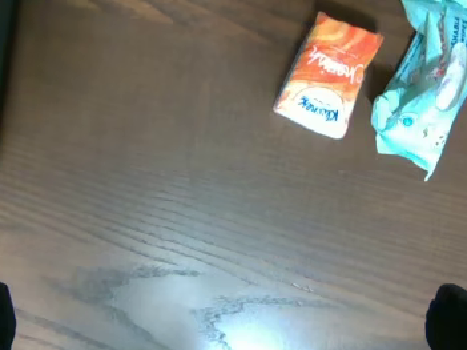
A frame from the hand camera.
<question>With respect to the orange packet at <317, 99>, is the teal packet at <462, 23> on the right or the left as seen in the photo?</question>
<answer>right</answer>
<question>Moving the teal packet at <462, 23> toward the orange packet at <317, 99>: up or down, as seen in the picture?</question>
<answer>down</answer>
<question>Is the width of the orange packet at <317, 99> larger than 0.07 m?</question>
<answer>No</answer>
